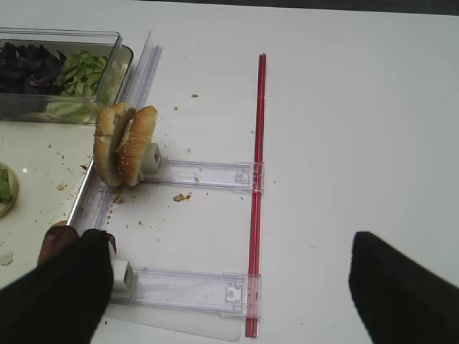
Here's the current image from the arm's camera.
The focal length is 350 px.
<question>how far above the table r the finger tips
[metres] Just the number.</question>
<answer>0.222</answer>
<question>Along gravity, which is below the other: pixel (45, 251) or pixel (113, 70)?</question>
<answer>pixel (113, 70)</answer>
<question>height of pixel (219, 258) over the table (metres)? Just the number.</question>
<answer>0.000</answer>
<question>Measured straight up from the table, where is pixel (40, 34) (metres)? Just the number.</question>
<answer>0.038</answer>
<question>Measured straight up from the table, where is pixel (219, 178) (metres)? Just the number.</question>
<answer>0.000</answer>
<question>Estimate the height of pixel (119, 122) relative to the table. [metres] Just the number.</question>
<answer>0.082</answer>
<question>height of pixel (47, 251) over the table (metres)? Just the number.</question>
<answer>0.071</answer>
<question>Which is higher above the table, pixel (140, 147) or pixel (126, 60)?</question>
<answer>pixel (140, 147)</answer>
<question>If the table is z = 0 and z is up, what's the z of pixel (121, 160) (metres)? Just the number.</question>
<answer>0.064</answer>
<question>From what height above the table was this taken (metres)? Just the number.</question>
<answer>0.337</answer>
